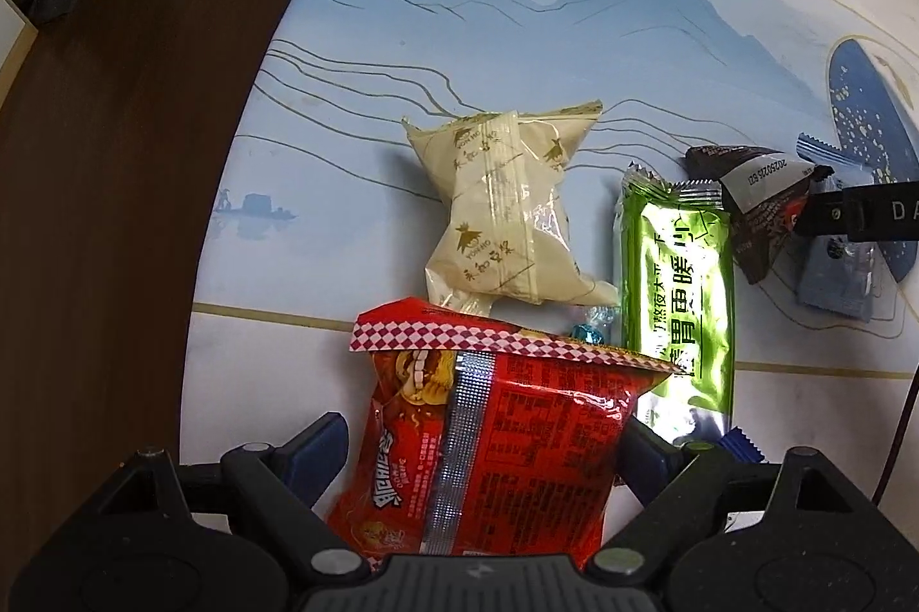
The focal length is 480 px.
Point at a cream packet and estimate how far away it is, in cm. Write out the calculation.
Pixel: (500, 167)
Opposite edges: (502, 114), (521, 299)
Size in pixels = sqrt((521 - 502)^2 + (299 - 114)^2) = 186 px
Real size: about 5.9 cm
Depth = focal length * real size / size in pixels = 480 * 5.9 / 186 = 15.2 cm
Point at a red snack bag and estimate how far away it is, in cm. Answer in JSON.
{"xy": [496, 426], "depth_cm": 12.8}
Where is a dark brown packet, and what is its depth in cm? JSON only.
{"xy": [764, 182], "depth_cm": 16.4}
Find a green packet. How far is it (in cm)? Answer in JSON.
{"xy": [675, 269], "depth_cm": 16.7}
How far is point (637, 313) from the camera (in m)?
0.16
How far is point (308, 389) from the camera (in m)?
0.17
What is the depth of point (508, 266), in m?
0.14
